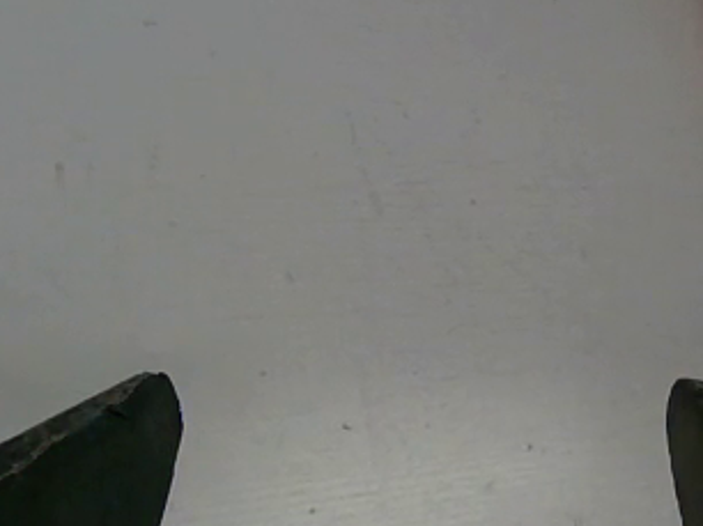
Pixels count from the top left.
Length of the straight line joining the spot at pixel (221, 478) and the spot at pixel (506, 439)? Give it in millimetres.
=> 142 millimetres
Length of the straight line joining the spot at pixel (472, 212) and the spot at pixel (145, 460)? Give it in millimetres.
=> 374 millimetres
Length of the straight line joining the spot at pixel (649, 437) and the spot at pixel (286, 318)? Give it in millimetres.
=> 201 millimetres
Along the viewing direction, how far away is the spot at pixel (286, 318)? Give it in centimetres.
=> I'd say 45.5 centimetres.
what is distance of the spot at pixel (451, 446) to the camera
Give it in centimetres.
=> 44.5 centimetres or so.
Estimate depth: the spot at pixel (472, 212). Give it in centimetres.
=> The spot at pixel (472, 212) sits about 49.6 centimetres away.
